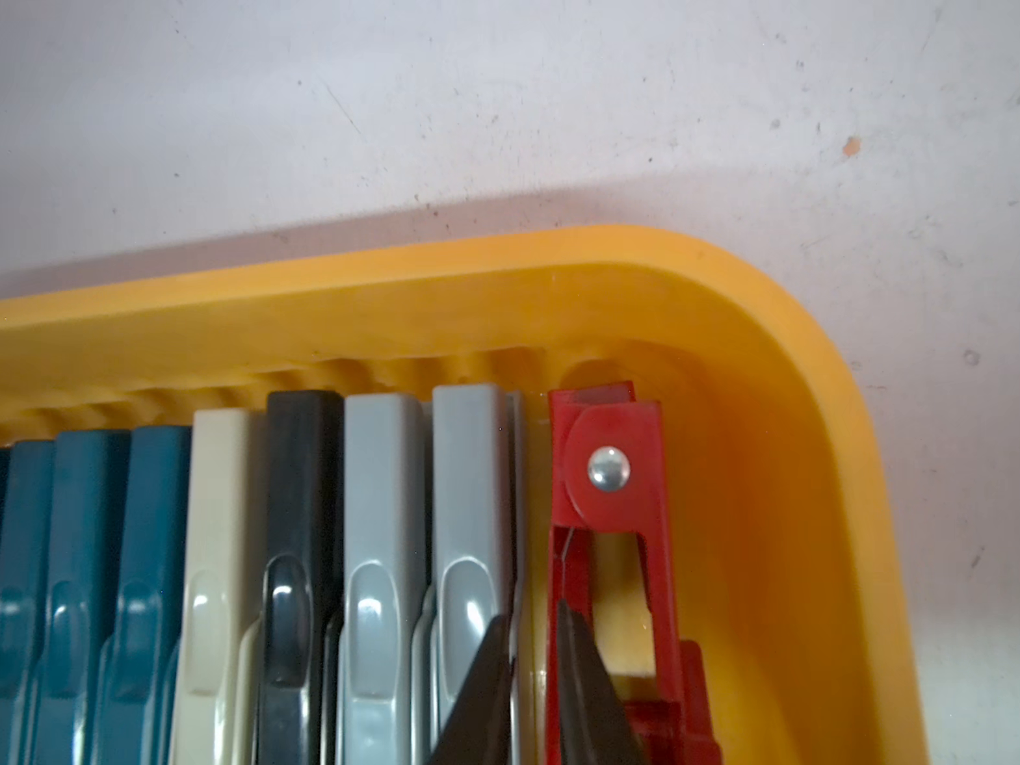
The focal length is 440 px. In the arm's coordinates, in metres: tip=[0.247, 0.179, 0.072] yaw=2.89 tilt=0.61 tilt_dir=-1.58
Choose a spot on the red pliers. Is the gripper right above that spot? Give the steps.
Red pliers: at (612, 473)
Going straight down, the gripper lands at: (589, 563)
Error right in the picture ~ 0.009 m
Error up in the picture ~ 0.033 m
Picture right, in the arm's axes = (cos(yaw), sin(yaw)) = (cos(2.89), sin(2.89)) = (-0.969, 0.249)
Picture up, in the arm's axes = (-sin(yaw), cos(yaw)) = (-0.249, -0.969)
Move = error right * picture right + error up * picture up = 0.009 * (-0.969, 0.249) + 0.033 * (-0.249, -0.969) = (-0.017, -0.030) m
Goal = tip + move = (0.247, 0.179) + (-0.017, -0.030) = (0.230, 0.149) m
Length of the move = sqrt((-0.017)**2 + (-0.030)**2) = 0.034 m
Lined up (within 0.02 m)? 0.034 >= 0.02, so no
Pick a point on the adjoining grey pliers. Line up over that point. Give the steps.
Adjoining grey pliers: at (470, 485)
Going straight down, the gripper lands at: (589, 563)
Error right in the picture ~ -0.035 m
Error up in the picture ~ 0.028 m
Picture right, in the arm's axes = (cos(yaw), sin(yaw)) = (cos(2.89), sin(2.89)) = (-0.969, 0.249)
Picture up, in the arm's axes = (-sin(yaw), cos(yaw)) = (-0.249, -0.969)
Move = error right * picture right + error up * picture up = -0.035 * (-0.969, 0.249) + 0.028 * (-0.249, -0.969) = (0.027, -0.036) m
Goal = tip + move = (0.247, 0.179) + (0.027, -0.036) = (0.274, 0.143) m
Length of the move = sqrt(0.027**2 + (-0.036)**2) = 0.045 m
Lined up before the move (within 0.02 m)? 0.045 >= 0.02, so no
